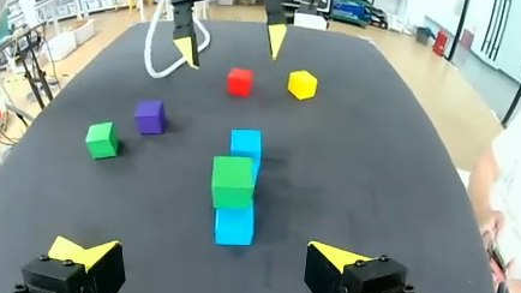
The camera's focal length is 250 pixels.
Which way in the image should the purple cube at <150, 111> be dragged so it ends up nearer the yellow cube at <303, 84>, right or left?

right

The arm nudges the blue cube at <233, 228> directly toward the purple cube at <150, 111>. In which image direction does the blue cube at <233, 228> move, right or left?

left

In a camera coordinate system whose z axis points into the scene, would the green cube at <233, 171> sit at a higher z than the yellow cube at <303, 84>?

no

